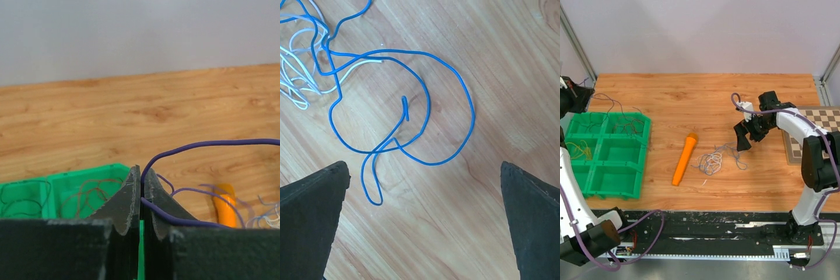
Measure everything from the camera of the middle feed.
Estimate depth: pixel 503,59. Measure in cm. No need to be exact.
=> I'd estimate 16 cm.
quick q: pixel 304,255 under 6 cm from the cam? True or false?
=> false
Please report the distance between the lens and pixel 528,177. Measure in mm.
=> It's 110 mm away.
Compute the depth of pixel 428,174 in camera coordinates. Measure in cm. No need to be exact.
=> About 21 cm.
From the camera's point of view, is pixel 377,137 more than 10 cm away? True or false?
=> true
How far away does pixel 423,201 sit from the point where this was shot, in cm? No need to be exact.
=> Maybe 23 cm.
